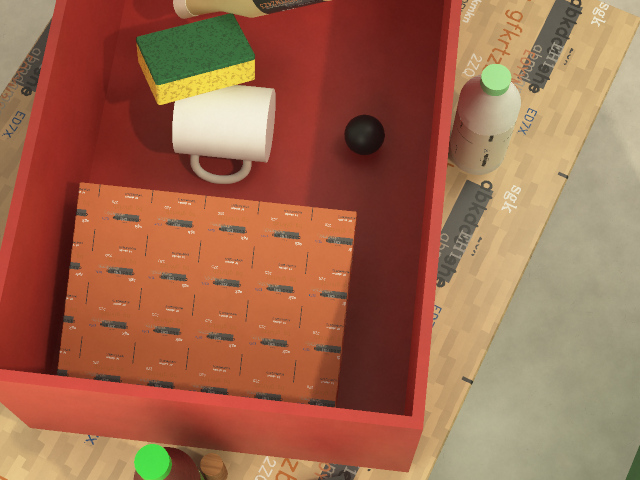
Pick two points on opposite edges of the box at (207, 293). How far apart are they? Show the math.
Actual size ≈ 28.7 cm
Endpoints: (68, 278), (346, 309)
Size in the image = √((346 - 68)² + (309 - 278)²) = 280 px
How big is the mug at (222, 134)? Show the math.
Actual size ≈ 10.8 cm
Endpoints: (172, 134), (272, 134)
Size in the image = 272 - 172 = 100 px
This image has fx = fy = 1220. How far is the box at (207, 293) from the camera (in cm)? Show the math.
Distance = focal length · actual size / size in the image = 1220 · 28.7 / 280 = 125.0 cm
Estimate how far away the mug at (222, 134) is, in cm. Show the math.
Distance = focal length · actual size / size in the image = 1220 · 10.8 / 100 = 131.8 cm
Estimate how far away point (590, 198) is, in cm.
220.0
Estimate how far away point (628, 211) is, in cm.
219.0
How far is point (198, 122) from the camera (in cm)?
129.7
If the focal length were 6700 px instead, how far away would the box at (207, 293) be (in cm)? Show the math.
Distance = focal length · actual size / size in the image = 6700 · 28.7 / 280 = 686.8 cm
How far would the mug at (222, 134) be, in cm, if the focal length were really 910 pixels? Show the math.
Distance = focal length · actual size / size in the image = 910 · 10.8 / 100 = 98.3 cm
